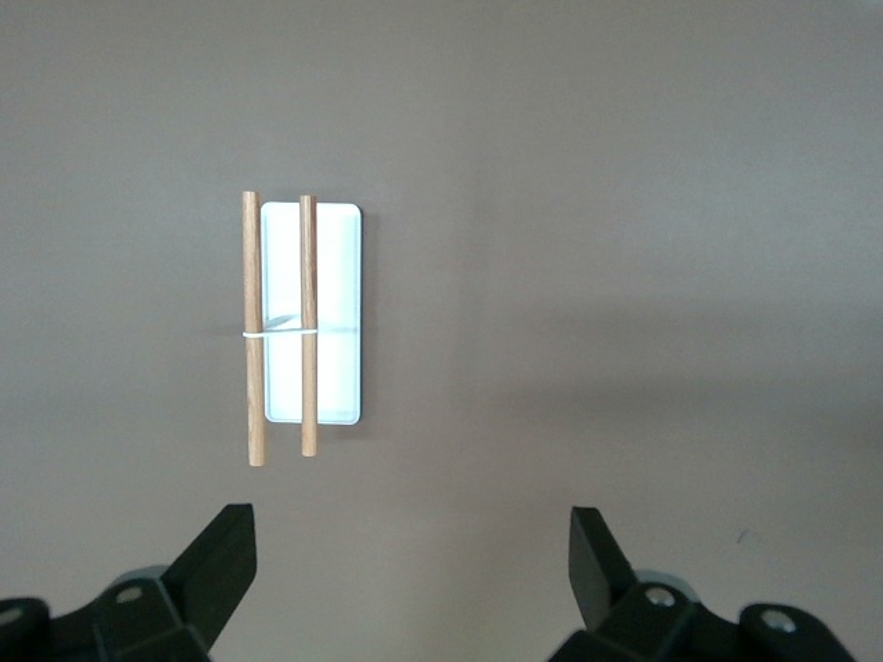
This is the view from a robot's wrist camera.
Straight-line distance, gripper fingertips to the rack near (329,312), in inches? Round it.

That's about 18 in.

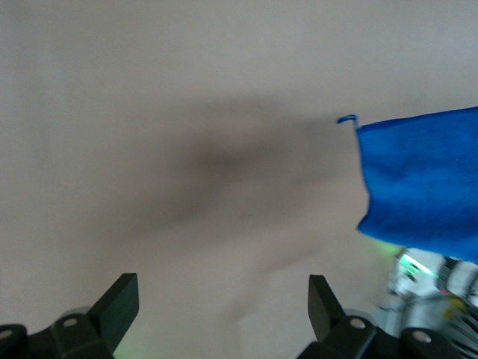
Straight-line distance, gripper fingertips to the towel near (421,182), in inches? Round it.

That's about 12 in.

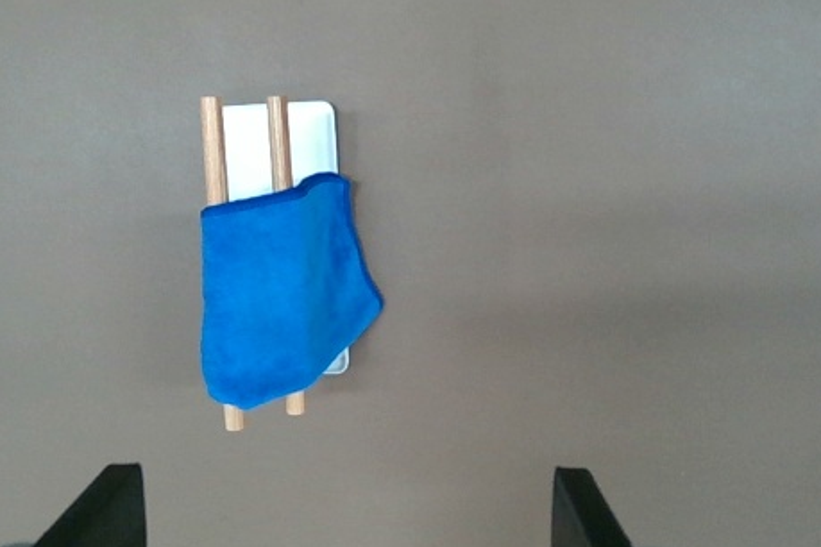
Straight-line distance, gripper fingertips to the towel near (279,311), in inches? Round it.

That's about 14 in.

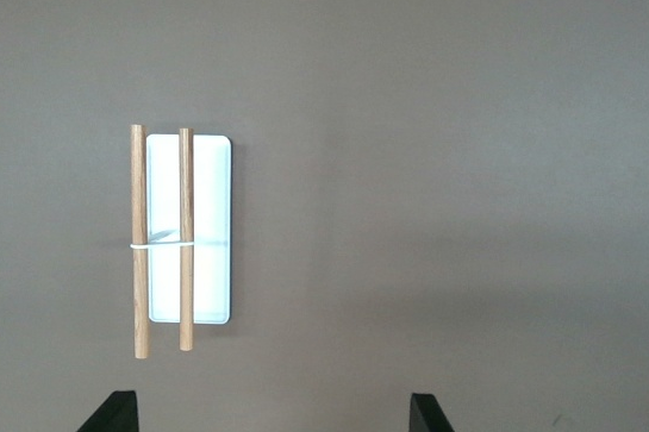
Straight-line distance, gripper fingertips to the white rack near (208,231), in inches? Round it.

That's about 18 in.

